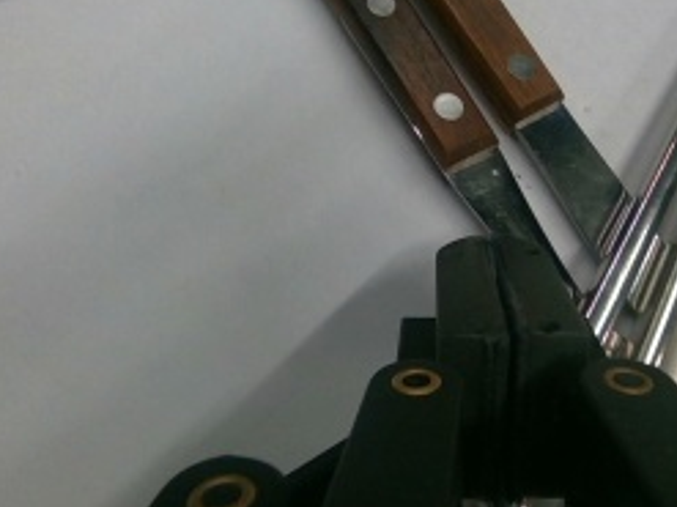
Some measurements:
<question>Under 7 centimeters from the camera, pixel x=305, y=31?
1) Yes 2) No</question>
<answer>2</answer>
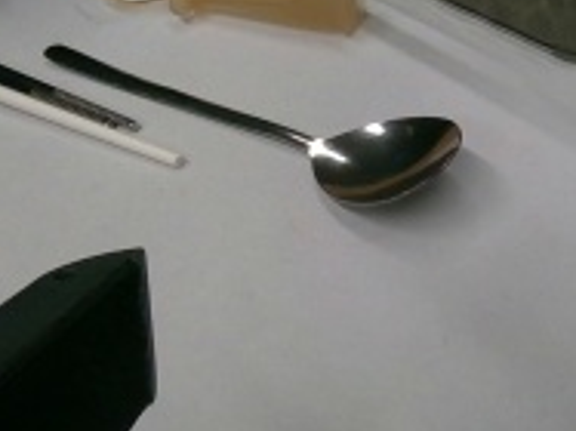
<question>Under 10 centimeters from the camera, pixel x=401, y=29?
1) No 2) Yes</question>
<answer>1</answer>
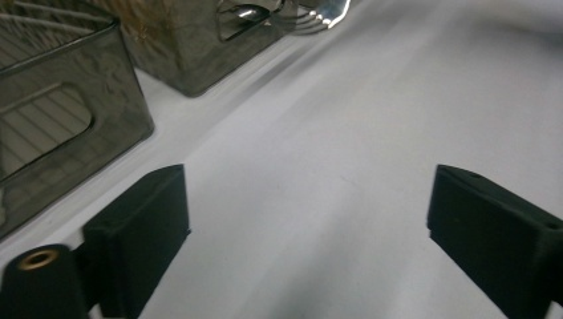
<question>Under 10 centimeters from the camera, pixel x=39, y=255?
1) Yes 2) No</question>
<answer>1</answer>
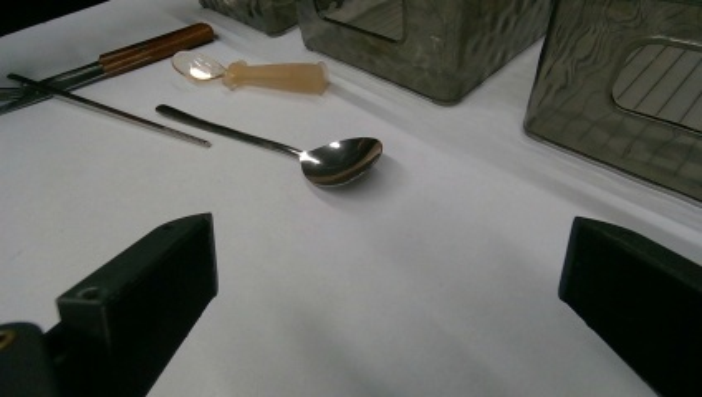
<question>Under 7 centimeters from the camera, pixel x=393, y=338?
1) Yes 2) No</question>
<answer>2</answer>
